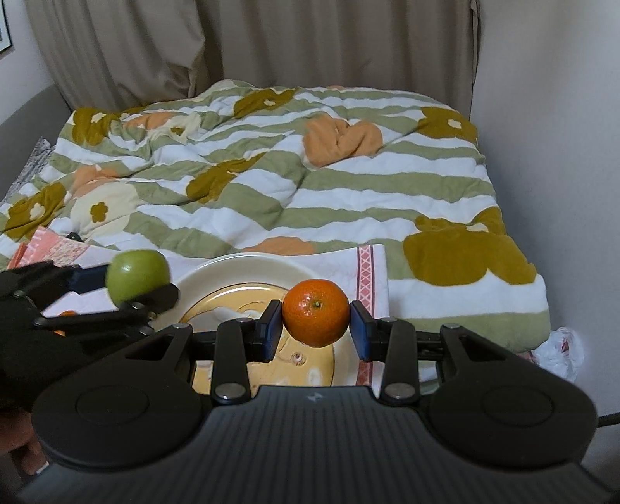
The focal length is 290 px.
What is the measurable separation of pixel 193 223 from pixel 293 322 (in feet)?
1.70

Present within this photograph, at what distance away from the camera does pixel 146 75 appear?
40.32 inches

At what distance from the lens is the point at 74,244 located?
393 millimetres

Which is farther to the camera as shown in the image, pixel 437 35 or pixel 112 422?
pixel 437 35

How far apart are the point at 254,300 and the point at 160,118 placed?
3.233 feet

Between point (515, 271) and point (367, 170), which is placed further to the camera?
point (367, 170)

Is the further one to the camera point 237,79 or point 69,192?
point 237,79

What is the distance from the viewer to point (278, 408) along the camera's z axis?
0.05m

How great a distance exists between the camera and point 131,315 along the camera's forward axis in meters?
0.13

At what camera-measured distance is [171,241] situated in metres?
0.56

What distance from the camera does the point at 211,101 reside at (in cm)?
100.4

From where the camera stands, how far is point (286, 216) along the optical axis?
62.5cm

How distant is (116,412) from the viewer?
4.1cm

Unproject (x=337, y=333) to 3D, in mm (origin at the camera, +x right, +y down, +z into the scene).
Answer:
(11, 44, 128)

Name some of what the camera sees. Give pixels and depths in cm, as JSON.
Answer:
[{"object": "green-and-white striped floral quilt", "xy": [271, 175], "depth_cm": 65.1}, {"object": "small orange mandarin", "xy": [316, 323], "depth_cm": 12.5}]

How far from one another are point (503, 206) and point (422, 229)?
0.52 m

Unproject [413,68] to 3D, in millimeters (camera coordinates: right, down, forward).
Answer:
(437, -743, 1056)

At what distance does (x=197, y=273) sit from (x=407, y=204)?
0.46 meters
